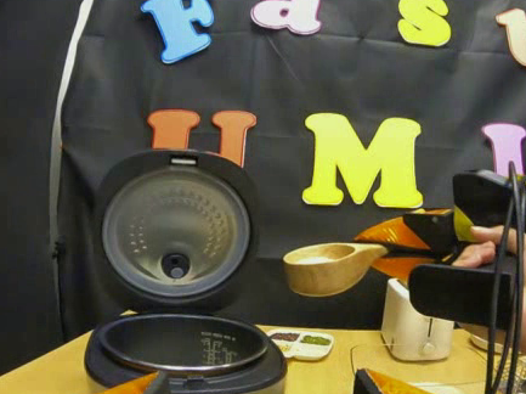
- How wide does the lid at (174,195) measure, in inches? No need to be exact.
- roughly 8 in
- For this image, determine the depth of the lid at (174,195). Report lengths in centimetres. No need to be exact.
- roughly 48 cm
